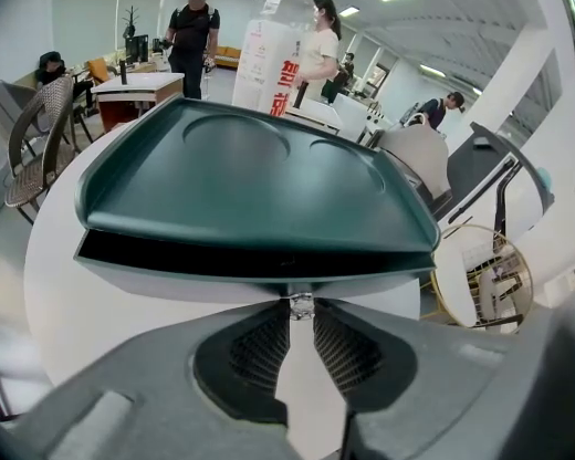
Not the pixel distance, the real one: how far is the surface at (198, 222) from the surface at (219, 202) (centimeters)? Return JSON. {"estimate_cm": 1.5}
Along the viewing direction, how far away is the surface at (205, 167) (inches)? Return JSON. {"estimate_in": 3.6}
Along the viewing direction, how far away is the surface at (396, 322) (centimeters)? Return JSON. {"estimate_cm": 6.5}
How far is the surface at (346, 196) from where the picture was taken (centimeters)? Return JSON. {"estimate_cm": 12.7}
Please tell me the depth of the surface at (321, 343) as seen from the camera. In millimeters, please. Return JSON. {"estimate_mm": 103}
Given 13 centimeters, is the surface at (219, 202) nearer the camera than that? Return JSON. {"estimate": true}
